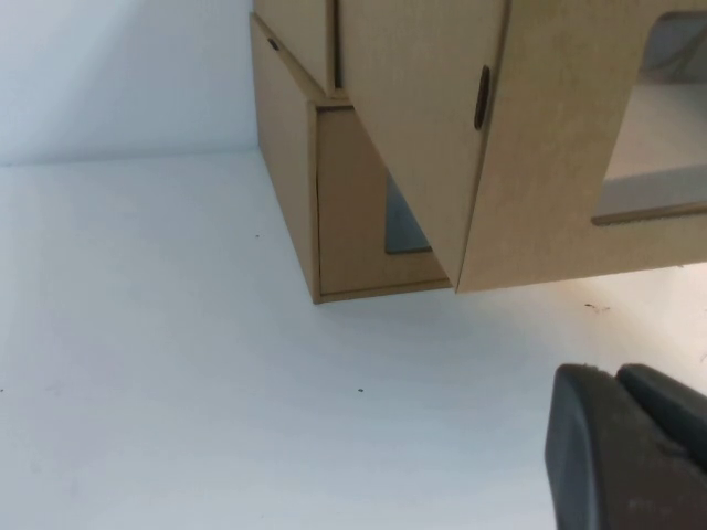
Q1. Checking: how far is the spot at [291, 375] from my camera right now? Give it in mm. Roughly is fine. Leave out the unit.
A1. 385

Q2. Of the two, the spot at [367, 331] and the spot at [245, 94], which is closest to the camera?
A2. spot at [367, 331]

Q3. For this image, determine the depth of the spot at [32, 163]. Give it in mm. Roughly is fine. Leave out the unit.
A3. 642

